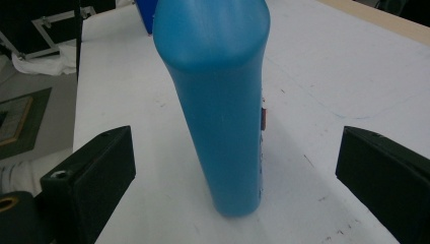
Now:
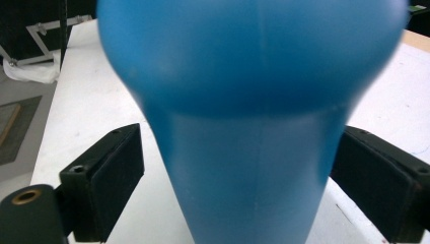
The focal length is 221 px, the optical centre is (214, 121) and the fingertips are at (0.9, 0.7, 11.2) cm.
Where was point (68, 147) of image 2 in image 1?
[98, 124]
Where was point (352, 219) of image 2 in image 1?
[314, 164]
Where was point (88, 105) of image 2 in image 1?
[108, 90]
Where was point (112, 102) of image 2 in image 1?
[127, 87]
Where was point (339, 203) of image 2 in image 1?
[306, 154]
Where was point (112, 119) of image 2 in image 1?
[129, 101]
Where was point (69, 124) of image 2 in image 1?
[95, 106]
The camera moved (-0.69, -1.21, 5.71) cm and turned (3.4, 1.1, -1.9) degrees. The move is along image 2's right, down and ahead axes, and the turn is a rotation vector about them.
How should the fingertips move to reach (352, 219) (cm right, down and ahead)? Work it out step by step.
Same point in image 1: (314, 164)
Lens distortion: small
Without the rotation = (314, 164) rotated by (-3.4, -1.1, 1.9) degrees = (309, 181)
Shift in x = 309 − 352 = -43 px
Pixels from centre = 309 − 214 = 95 px
Depth = (focal length × move right − pixels from centre × move ahead) / shift = (221 × (-0.69) − 95 × 5.71) / (-43) = (-152.49 − 542.45) / (-43) = -694.94 / (-43) = 16.2 cm
Right of the camera = (x − centre x) × depth / focal length = (352 − 214) × 16.2 / 221 = 10.1 cm
Down from the camera = (y − centre y) × depth / focal length = (219 − 121) × 16.2 / 221 = 7.2 cm
From the fingertips = (right, down, depth) − fingertips = (10.1, 7.2, 16.2) − (0.9, 0.7, 11.2) = (9.2, 6.5, 5.0) cm
Between the fingers? no
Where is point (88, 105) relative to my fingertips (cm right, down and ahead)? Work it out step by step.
Same point in image 1: (108, 90)
Lens distortion: small
Without the rotation = (108, 90) rotated by (-3.4, -1.1, 1.9) degrees = (104, 99)
Shift in x = 104 − 88 = 16 px
Pixels from centre = 104 − 214 = -110 px
Depth = (focal length × move right − pixels from centre × move ahead) / shift = (221 × (-0.69) − (-110) × 5.71) / 16 = (-152.49 − (-628.1)) / 16 = 475.61 / 16 = 29.7 cm
Right of the camera = (x − centre x) × depth / focal length = (88 − 214) × 29.7 / 221 = -16.9 cm
Down from the camera = (y − centre y) × depth / focal length = (105 − 121) × 29.7 / 221 = -2.2 cm
From the fingertips = (right, down, depth) − fingertips = (-16.9, -2.2, 29.7) − (0.9, 0.7, 11.2) = (-17.8, -2.9, 18.5) cm
Between the fingers? no
